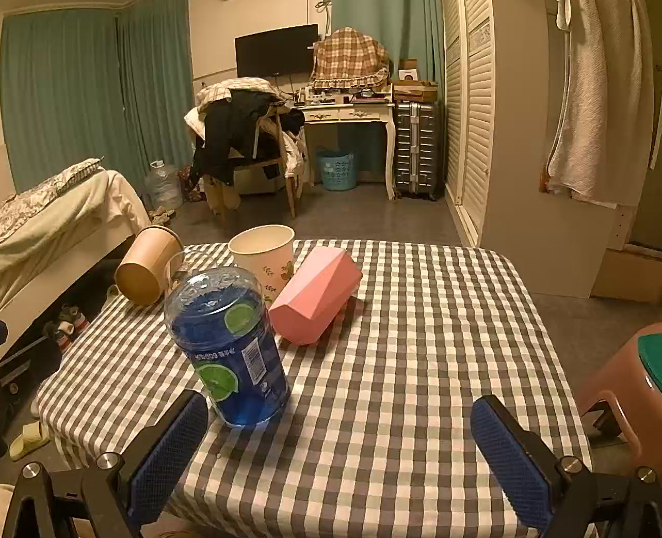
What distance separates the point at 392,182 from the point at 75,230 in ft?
6.556

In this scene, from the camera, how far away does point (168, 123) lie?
2.830 m

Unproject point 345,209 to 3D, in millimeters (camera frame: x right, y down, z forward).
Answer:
(100, -407, 2146)

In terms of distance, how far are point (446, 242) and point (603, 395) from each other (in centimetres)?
137.4

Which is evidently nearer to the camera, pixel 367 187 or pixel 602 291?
pixel 602 291

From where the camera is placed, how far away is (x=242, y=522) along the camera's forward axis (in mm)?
164

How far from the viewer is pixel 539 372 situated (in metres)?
0.234

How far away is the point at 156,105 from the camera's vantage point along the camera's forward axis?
2.753 meters

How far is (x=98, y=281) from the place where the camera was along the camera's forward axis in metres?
1.524

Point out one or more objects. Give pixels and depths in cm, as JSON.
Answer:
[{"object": "blue bottle-shaped container", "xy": [230, 349], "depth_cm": 18.9}, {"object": "pink box", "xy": [315, 295], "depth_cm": 29.2}]

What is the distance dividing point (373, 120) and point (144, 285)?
6.622ft

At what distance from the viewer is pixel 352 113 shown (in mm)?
2020

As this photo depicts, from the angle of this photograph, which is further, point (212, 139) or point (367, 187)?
point (367, 187)

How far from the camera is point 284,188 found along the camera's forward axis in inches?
99.17

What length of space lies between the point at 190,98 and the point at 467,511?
3.499 meters

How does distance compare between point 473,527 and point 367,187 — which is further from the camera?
point 367,187

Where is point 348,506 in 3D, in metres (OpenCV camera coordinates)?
(0.010, 0.150, 0.162)

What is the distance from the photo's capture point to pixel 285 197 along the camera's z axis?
7.942ft
